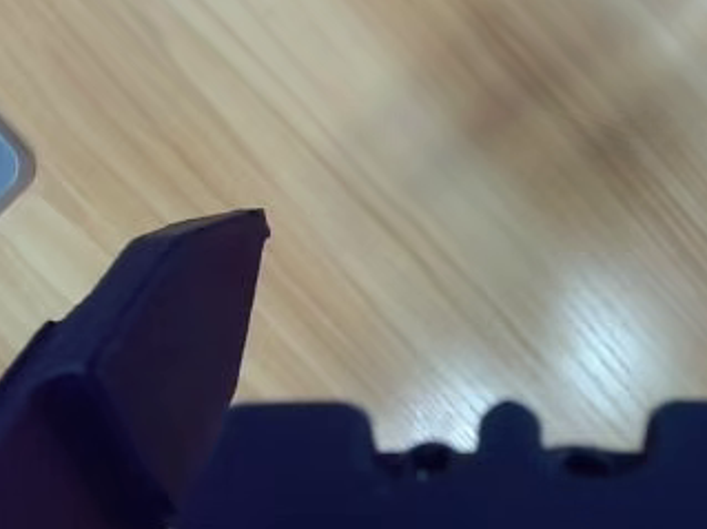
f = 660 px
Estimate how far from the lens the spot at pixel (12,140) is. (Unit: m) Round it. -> 0.31 m
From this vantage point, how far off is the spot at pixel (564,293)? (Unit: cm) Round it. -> 26 cm
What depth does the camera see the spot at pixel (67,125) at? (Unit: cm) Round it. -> 30 cm
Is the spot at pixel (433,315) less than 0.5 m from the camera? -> yes
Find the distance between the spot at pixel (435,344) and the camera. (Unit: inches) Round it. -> 11 in
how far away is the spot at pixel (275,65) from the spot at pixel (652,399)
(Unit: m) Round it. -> 0.21 m
